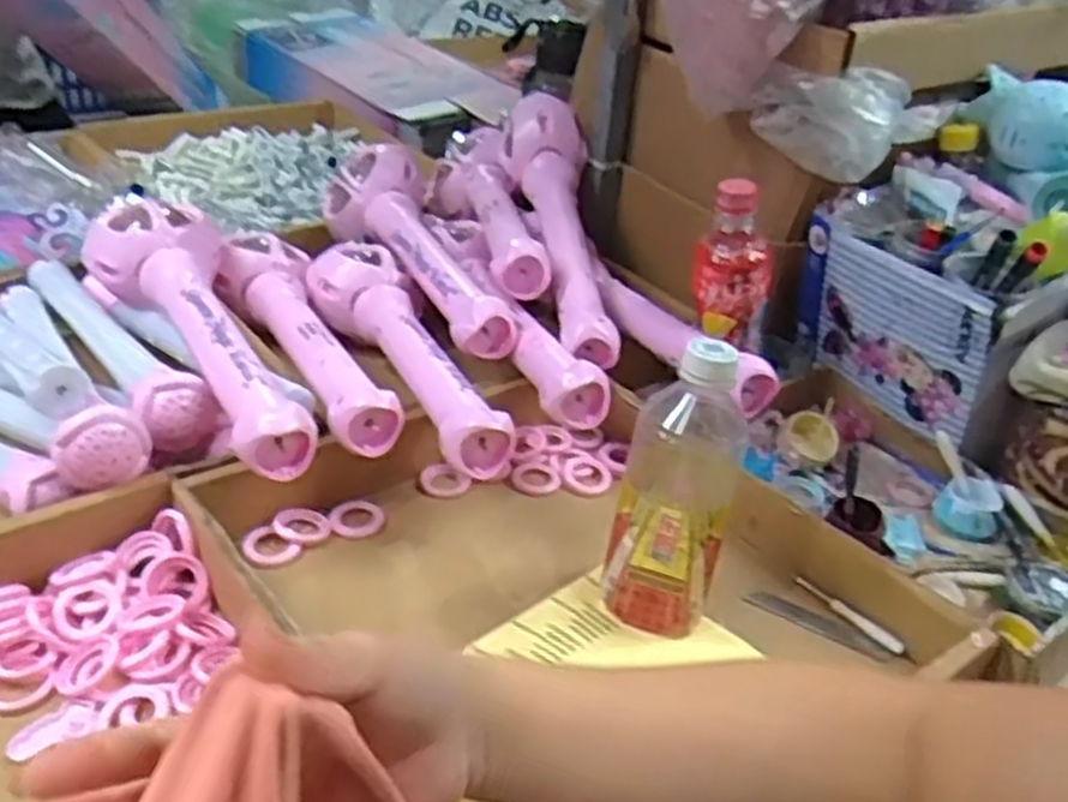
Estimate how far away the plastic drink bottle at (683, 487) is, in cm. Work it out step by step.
Edges: (717, 339), (644, 632)
Physical size ≈ 18.4 cm
Size in pixels = √((717 − 644)² + (632 − 339)²) = 302 px
Focal length ≈ 960 px
Depth = focal length × physical size ÷ size in pixels = 960 × 18.4 ÷ 302 = 58.5 cm
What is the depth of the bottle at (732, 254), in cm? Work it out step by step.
Edges: (743, 178), (724, 340)
Physical size ≈ 13.0 cm
Size in pixels = √((743 − 724)² + (340 − 178)²) = 163 px
Depth = focal length × physical size ÷ size in pixels = 960 × 13.0 ÷ 163 = 76.6 cm
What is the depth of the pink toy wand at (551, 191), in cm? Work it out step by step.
Edges: (524, 97), (614, 366)
Physical size ≈ 25.4 cm
Size in pixels = √((614 − 524)² + (366 − 97)²) = 284 px
Depth = focal length × physical size ÷ size in pixels = 960 × 25.4 ÷ 284 = 85.9 cm
